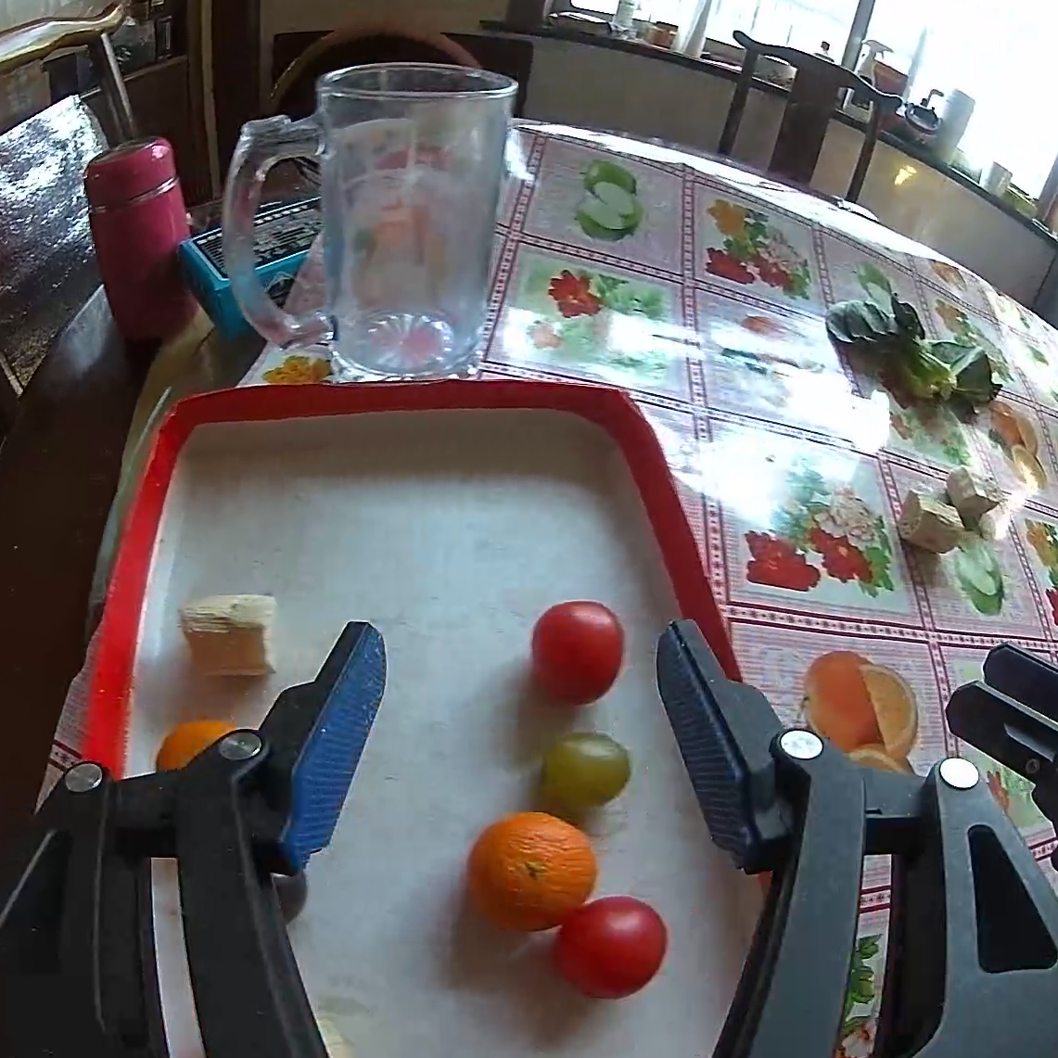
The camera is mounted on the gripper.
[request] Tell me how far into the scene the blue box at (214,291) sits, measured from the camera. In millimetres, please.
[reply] Measured from the camera, the blue box at (214,291) is 264 mm away.
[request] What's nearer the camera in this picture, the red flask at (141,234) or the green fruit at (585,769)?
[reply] Of the two, the red flask at (141,234) and the green fruit at (585,769), the one nearest the camera is the green fruit.
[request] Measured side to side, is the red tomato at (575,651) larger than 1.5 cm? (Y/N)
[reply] Y
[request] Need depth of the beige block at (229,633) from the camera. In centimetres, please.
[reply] The estimated depth of the beige block at (229,633) from the camera is 15.5 cm.
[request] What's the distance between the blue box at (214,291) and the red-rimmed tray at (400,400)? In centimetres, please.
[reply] The estimated distance from the red-rimmed tray at (400,400) to the blue box at (214,291) is 13.4 cm.
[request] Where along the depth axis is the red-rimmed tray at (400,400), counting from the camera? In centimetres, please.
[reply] Seen from the camera, the red-rimmed tray at (400,400) lies at a depth of 23.9 cm.
